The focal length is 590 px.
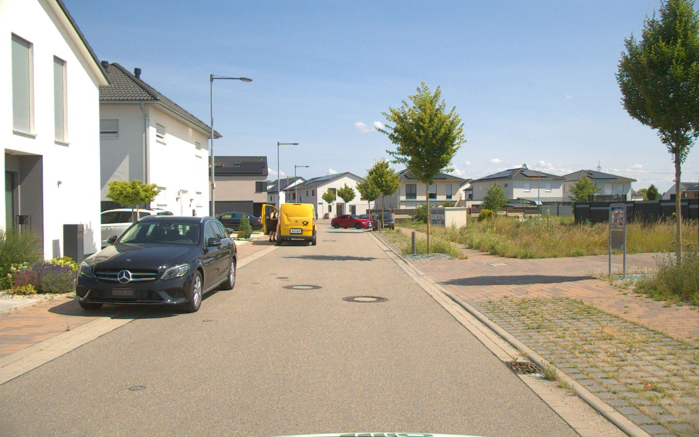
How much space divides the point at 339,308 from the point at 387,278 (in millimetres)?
4976

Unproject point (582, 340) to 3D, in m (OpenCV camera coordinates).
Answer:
(2.71, 1.43, 7.00)

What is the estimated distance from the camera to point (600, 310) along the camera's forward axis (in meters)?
8.89

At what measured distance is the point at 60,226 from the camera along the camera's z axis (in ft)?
54.0

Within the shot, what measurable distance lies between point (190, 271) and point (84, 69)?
472 inches

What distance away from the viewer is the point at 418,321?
338 inches

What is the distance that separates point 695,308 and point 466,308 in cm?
339

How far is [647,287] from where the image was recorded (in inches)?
420

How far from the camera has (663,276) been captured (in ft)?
34.4

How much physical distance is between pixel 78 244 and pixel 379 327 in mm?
11279

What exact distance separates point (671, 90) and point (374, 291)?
748cm

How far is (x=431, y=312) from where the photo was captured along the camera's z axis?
9373 mm

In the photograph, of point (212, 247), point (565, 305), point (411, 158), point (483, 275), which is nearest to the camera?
point (565, 305)

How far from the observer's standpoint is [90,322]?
26.8 ft

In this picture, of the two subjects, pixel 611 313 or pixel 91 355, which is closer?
pixel 91 355

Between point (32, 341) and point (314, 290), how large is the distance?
5.96m

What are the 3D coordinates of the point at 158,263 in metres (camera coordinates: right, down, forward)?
(-2.92, 0.68, 8.72)

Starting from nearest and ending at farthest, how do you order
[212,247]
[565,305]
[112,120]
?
[565,305], [212,247], [112,120]

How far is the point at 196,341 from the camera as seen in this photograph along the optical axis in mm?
7088

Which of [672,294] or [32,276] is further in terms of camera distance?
[32,276]

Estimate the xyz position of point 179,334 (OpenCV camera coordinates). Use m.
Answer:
(-2.25, 1.45, 7.51)

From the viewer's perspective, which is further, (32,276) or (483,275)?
(483,275)

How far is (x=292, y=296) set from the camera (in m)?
11.2
